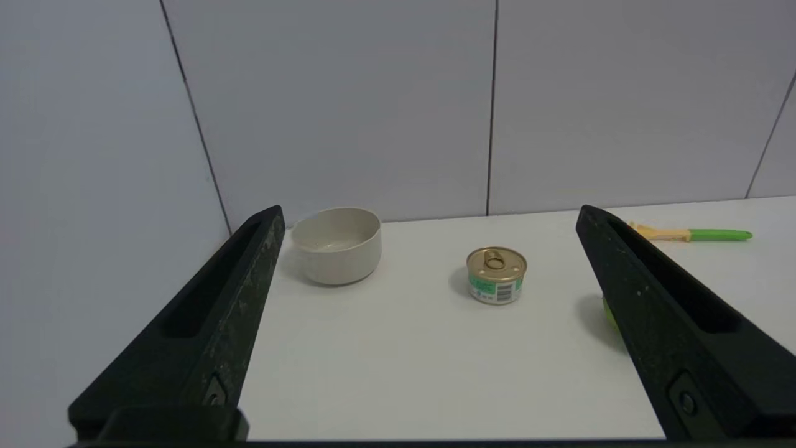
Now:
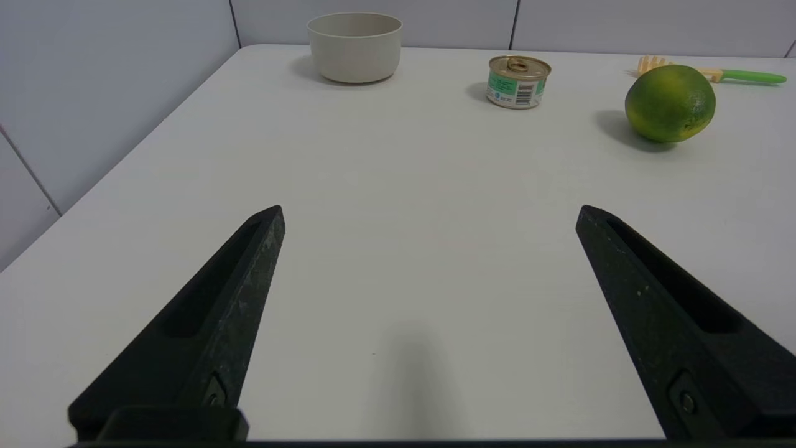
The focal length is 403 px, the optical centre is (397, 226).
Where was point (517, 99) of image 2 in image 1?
[498, 297]
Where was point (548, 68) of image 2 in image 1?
[524, 262]
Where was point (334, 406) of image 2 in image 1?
out of view
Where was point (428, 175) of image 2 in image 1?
[417, 421]
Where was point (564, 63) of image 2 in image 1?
[540, 230]
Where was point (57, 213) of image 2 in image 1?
out of view
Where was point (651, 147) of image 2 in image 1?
hidden
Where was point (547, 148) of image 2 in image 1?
[533, 362]
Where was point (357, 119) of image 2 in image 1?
[344, 338]
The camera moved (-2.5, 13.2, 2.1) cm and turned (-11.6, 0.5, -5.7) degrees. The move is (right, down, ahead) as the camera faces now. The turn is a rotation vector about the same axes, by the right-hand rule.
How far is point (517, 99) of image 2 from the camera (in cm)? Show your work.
Same point in image 1: (498, 297)
Lens distortion: small
Without the rotation = (498, 297) rotated by (11.6, -0.5, 5.7) degrees = (489, 224)
Disparity in y = 224 - 99 = 125 px
Pixels from centre = 224 - 226 = -2 px
Depth = (focal length × move down - pixels from centre × move ahead) / disparity = (403 × 13.2 - (-2) × 2.1) / 125 = (5319.6 - (-4.2)) / 125 = 5323.8 / 125 = 42.6 cm
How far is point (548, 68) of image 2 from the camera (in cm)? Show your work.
Same point in image 1: (524, 262)
Lens distortion: small
Without the rotation = (524, 262) rotated by (11.6, -0.5, 5.7) degrees = (520, 193)
Disparity in y = 193 - 68 = 125 px
Pixels from centre = 193 - 226 = -33 px
Depth = (focal length × move down - pixels from centre × move ahead) / disparity = (403 × 13.2 - (-33) × 2.1) / 125 = (5319.6 - (-69.3)) / 125 = 5388.9 / 125 = 43.1 cm
